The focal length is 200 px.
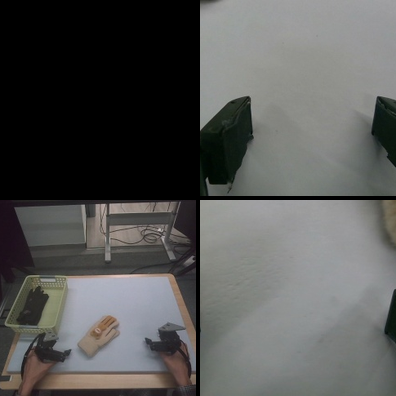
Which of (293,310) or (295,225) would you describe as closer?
(293,310)

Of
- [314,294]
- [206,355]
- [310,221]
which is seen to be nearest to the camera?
[206,355]

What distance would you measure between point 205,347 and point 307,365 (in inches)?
1.93

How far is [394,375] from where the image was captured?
9.8cm

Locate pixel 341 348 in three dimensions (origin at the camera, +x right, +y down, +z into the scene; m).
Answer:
(0.021, 0.025, 0.100)

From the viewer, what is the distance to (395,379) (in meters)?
0.098

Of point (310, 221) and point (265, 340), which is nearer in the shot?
point (265, 340)

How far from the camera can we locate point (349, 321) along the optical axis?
10.7 centimetres

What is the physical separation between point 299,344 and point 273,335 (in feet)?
0.045

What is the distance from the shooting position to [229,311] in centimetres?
10.0

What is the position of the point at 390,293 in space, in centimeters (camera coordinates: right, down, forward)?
(5.1, -0.3, 11.7)

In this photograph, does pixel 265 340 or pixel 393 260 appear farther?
pixel 393 260

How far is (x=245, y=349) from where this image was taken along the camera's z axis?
9.4 centimetres

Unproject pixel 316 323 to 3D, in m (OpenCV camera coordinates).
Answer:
(0.009, 0.013, 0.104)

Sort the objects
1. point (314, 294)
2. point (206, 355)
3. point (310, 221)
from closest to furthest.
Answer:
point (206, 355) < point (314, 294) < point (310, 221)

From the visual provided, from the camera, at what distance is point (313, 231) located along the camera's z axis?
129 mm

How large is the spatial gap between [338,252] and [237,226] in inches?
2.56

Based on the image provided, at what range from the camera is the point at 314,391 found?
0.090m

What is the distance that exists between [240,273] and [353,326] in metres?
0.068

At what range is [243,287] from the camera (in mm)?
107

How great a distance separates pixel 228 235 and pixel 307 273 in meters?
0.053

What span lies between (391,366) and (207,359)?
0.289 feet

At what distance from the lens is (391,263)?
0.415 ft
